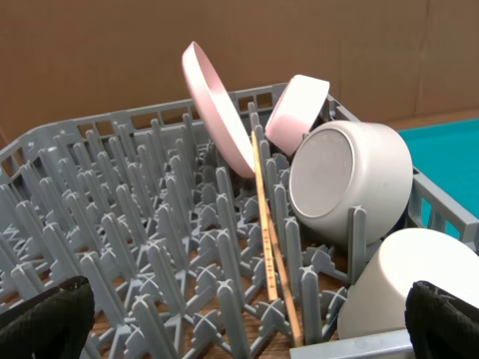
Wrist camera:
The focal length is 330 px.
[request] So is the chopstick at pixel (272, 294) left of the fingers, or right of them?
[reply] Right, that's it.
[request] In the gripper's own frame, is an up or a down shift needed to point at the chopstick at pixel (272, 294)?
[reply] Move down.
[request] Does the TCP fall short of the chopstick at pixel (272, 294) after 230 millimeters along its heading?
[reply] no
